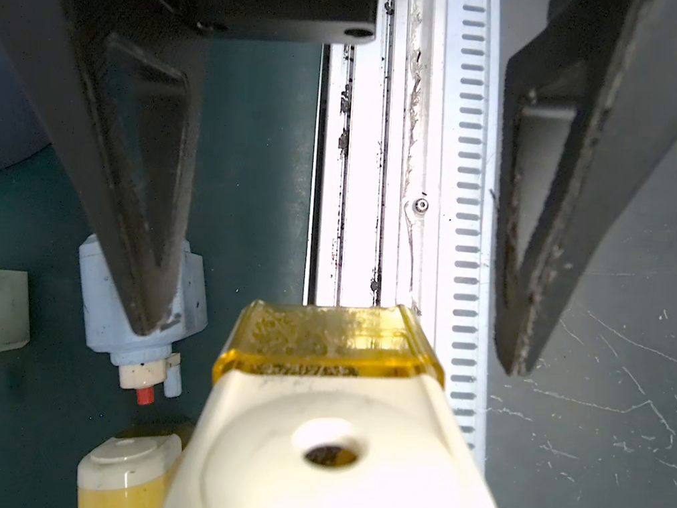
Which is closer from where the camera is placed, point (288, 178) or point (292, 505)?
point (292, 505)

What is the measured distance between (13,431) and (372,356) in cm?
33.4

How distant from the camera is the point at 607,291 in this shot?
339 millimetres

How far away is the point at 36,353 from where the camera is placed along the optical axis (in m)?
0.310

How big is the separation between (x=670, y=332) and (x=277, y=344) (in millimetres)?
360

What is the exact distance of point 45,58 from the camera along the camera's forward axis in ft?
0.233

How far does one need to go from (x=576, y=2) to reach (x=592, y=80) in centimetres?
1.8

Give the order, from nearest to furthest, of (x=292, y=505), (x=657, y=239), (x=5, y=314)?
1. (x=292, y=505)
2. (x=5, y=314)
3. (x=657, y=239)

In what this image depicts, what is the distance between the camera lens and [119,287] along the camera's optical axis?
96 millimetres

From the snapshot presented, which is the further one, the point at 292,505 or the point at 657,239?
the point at 657,239

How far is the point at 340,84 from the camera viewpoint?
0.345 m

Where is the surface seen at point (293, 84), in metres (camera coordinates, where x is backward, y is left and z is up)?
(-0.343, 0.035, 0.120)

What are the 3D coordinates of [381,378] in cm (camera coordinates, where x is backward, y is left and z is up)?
(-8.0, -0.7, -2.1)

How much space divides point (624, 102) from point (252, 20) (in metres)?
0.079

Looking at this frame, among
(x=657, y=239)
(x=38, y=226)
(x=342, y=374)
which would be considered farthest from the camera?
(x=657, y=239)

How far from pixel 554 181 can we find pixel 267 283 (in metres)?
0.263

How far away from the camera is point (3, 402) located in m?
0.305

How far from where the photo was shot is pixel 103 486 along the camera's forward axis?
0.741ft

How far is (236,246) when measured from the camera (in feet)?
1.076

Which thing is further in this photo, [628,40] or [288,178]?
[288,178]

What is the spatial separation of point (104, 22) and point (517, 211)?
0.289 feet

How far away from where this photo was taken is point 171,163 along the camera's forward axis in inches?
4.21

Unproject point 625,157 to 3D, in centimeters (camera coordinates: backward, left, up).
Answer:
(-7.2, -4.5, 1.4)
